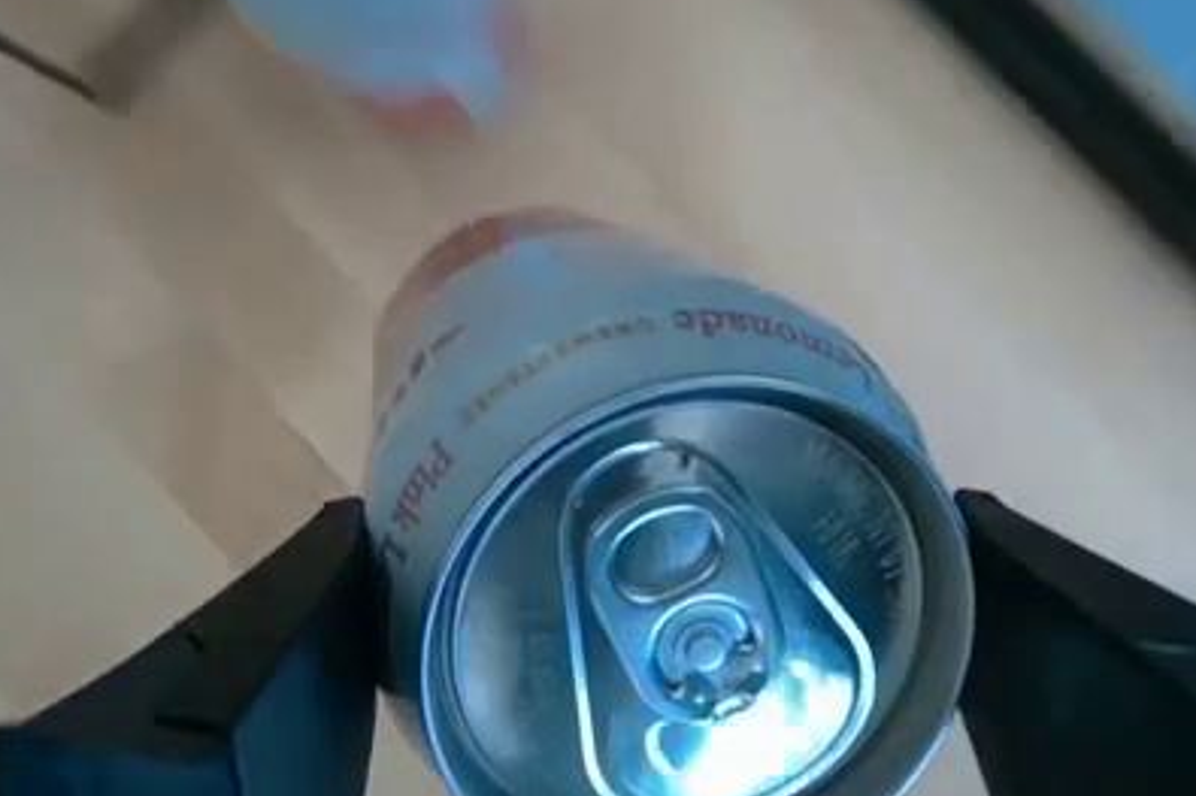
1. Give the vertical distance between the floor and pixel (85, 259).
It's 0.0 cm up.
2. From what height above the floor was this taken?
It's 32.4 cm up.
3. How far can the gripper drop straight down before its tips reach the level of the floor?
I'd estimate 21.4 cm.
